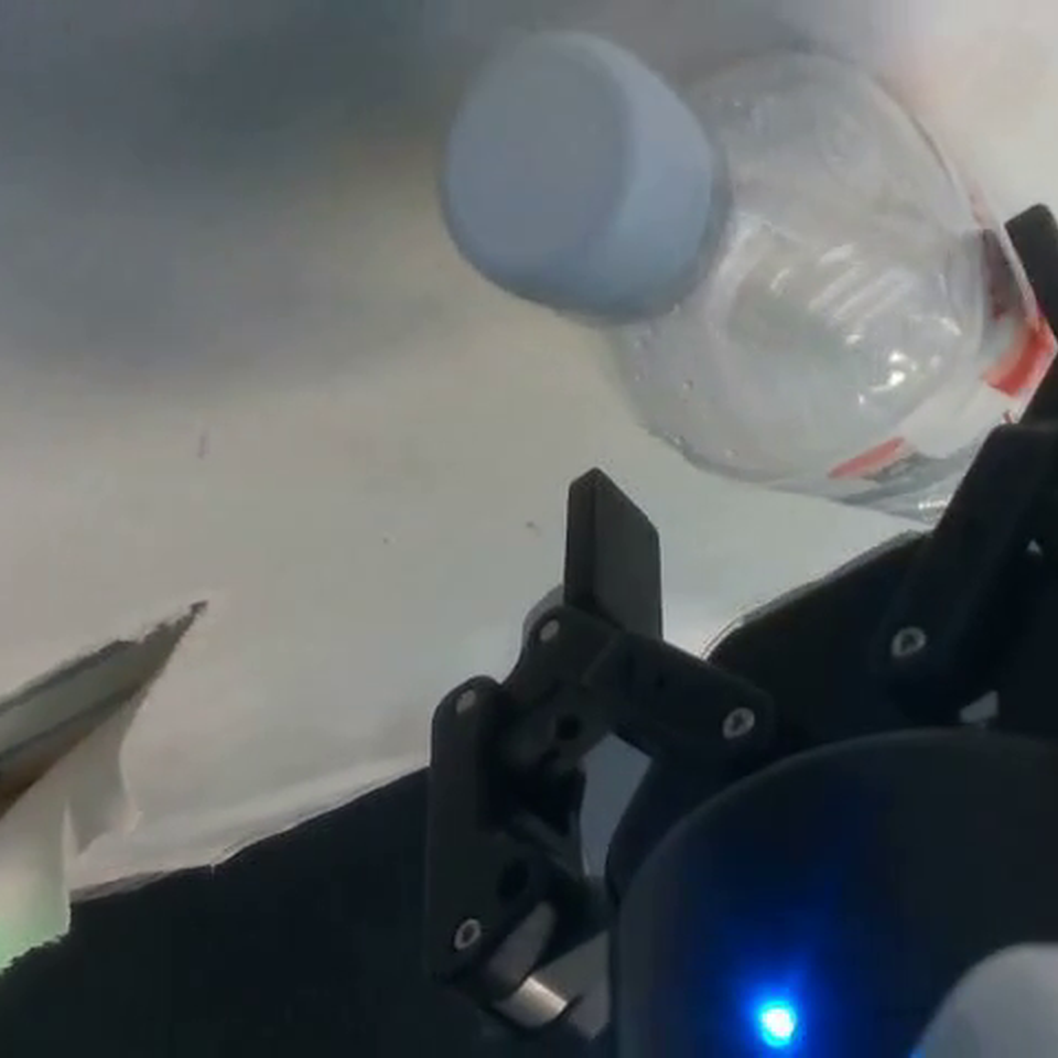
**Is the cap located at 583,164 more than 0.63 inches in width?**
yes

